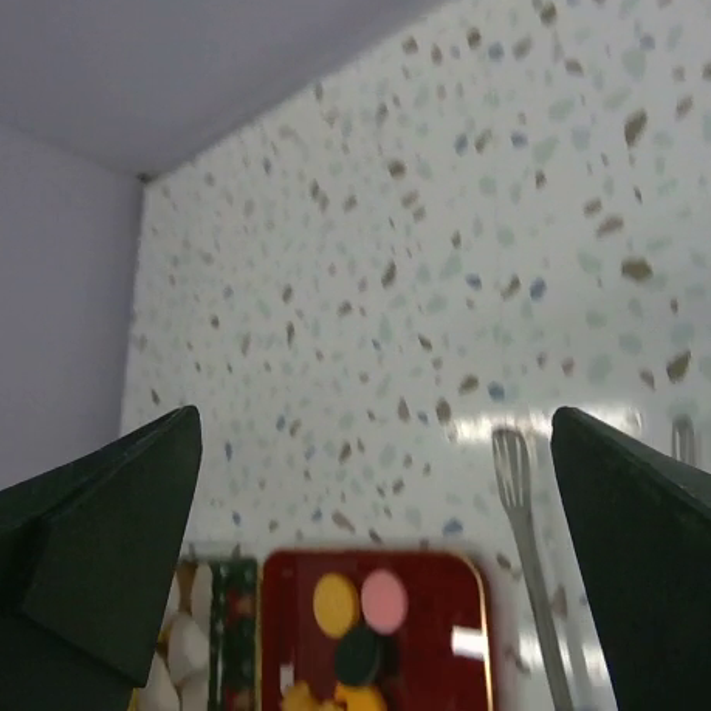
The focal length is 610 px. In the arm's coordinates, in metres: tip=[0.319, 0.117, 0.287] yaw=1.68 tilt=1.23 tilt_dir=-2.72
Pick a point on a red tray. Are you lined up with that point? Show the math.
Red tray: at (439, 657)
Where the gripper would land if it went straight down: (699, 464)
Offset right in the picture ≈ -0.190 m
Offset up in the picture ≈ -0.132 m
Picture right, in the arm's axes = (cos(yaw), sin(yaw)) = (cos(1.68), sin(1.68)) = (-0.109, 0.994)
Picture up, in the arm's axes = (-sin(yaw), cos(yaw)) = (-0.994, -0.109)
Move = offset right * picture right + offset up * picture up = -0.190 * (-0.109, 0.994) + (-0.132) * (-0.994, -0.109) = (0.152, -0.174) m
Goal = tip + move = (0.319, 0.117) + (0.152, -0.174) = (0.471, -0.057) m
Distance to move = sqrt(0.152^2 + (-0.174)^2) = 0.231 m
Lined up (within 0.02 m)? 0.231 >= 0.02, so no
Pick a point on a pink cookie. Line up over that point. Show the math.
Pink cookie: at (384, 594)
Where the gripper would land if it went straight down: (699, 464)
Offset right in the picture ≈ -0.235 m
Offset up in the picture ≈ -0.092 m
Picture right, in the arm's axes = (cos(yaw), sin(yaw)) = (cos(1.68), sin(1.68)) = (-0.109, 0.994)
Picture up, in the arm's axes = (-sin(yaw), cos(yaw)) = (-0.994, -0.109)
Move = offset right * picture right + offset up * picture up = -0.235 * (-0.109, 0.994) + (-0.092) * (-0.994, -0.109) = (0.117, -0.224) m
Goal = tip + move = (0.319, 0.117) + (0.117, -0.224) = (0.436, -0.107) m
Distance to move = sqrt(0.117^2 + (-0.224)^2) = 0.253 m
Lined up before the move (within 0.02 m)? 0.253 >= 0.02, so no
